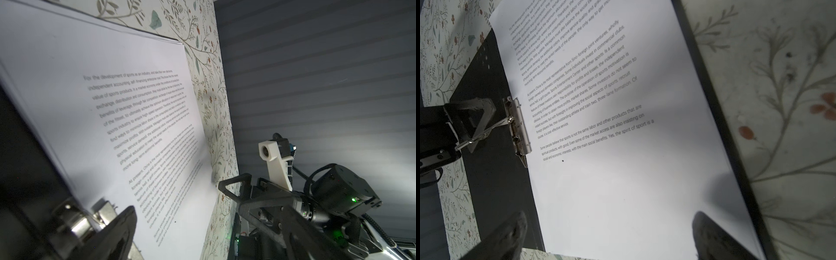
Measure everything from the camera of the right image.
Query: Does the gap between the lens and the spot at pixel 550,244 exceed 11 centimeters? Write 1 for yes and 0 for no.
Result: 1
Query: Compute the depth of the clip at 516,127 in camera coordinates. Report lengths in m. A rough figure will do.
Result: I'd estimate 0.21 meters.
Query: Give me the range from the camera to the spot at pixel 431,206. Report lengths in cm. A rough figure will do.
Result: I'd say 50 centimeters.
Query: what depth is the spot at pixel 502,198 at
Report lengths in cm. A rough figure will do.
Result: Somewhere near 26 centimeters.
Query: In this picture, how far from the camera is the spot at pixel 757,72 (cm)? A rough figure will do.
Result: It's 10 centimeters away.
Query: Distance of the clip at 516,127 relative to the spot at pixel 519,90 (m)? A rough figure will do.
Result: Close to 0.05 meters.
